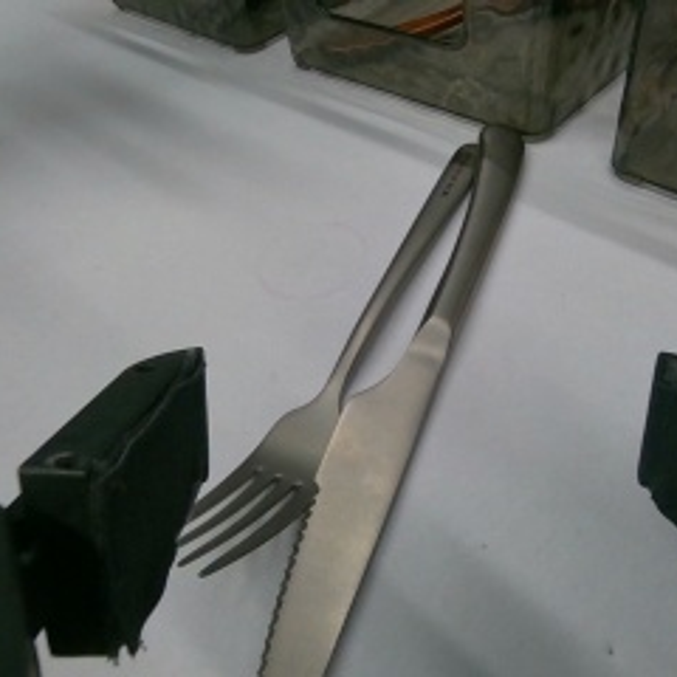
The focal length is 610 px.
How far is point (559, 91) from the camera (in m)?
0.231
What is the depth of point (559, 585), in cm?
13.3
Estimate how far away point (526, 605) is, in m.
0.131
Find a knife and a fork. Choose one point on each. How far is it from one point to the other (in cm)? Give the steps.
Knife: at (379, 430), depth ~ 16.5 cm
Fork: at (266, 492), depth ~ 15.8 cm
Gap across the image ~ 3.3 cm
Depth gap = 16.5 - 15.8 = 0.7 cm
Straight-line distance = sqrt(gap across the image**2 + depth gap**2) = sqrt(3.3**2 + 0.7**2) = 3.4 cm
